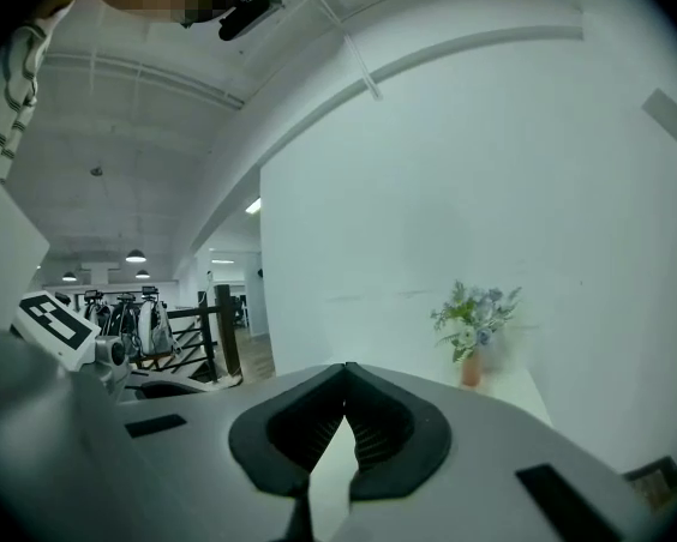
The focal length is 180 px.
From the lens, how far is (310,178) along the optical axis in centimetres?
96.0

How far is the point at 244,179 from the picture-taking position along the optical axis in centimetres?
147.9

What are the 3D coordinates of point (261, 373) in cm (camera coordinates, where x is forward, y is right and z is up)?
(242.5, -119.1, -156.2)

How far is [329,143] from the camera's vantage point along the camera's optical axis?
2.870 ft

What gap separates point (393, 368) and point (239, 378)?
2.301 metres

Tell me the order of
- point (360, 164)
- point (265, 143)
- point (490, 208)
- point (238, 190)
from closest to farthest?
point (490, 208)
point (360, 164)
point (265, 143)
point (238, 190)

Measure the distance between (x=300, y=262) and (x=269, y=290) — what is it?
40.3cm

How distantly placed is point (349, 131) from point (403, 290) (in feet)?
2.702

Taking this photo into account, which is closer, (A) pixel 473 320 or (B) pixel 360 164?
(A) pixel 473 320

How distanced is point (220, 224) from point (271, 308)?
1.987m

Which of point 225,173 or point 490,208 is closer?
point 490,208

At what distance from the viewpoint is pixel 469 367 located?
41.0 centimetres

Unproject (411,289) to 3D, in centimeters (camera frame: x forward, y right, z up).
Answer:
(62.6, 26.4, -6.7)

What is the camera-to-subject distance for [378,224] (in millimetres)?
706

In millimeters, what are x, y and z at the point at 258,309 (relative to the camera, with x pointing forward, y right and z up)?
(4989, -2338, -1134)

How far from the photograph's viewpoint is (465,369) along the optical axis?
0.423m

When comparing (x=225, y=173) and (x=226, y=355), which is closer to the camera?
(x=225, y=173)

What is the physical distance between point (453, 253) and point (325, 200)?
0.637 meters

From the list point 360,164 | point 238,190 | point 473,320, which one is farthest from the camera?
point 238,190

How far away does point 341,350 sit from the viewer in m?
0.826

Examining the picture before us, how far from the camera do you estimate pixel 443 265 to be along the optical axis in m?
0.556

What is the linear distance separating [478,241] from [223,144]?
3056 mm

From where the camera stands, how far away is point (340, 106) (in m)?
0.834
